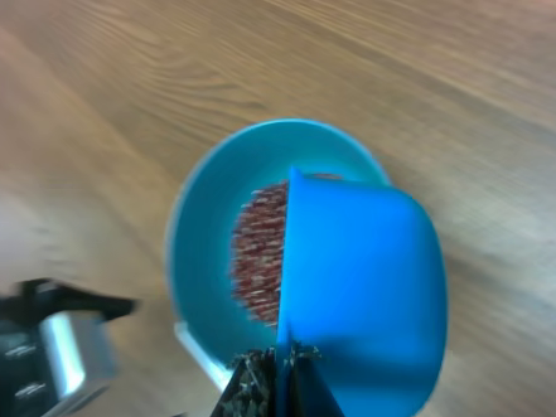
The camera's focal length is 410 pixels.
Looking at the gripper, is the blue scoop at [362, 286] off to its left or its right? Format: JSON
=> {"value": "right"}
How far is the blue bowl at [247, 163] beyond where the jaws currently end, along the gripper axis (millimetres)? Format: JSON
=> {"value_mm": 226}
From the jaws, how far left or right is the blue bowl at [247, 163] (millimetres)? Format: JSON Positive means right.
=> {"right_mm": -32}
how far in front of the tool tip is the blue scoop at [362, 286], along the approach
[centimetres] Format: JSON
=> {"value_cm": 1.0}
